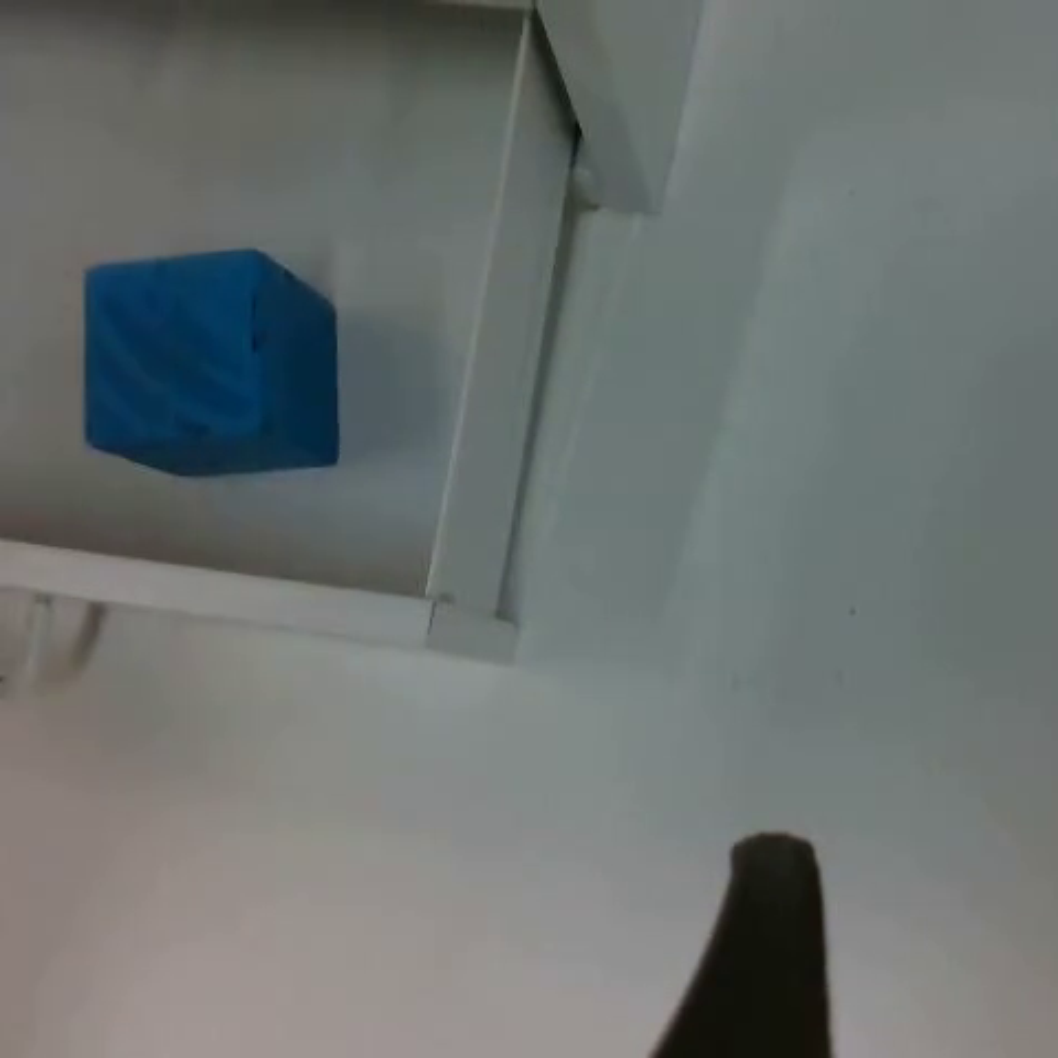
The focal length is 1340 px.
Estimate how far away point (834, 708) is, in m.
0.378
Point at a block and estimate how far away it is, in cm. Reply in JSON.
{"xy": [210, 364], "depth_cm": 36.2}
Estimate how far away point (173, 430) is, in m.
0.362
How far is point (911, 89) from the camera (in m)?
0.429
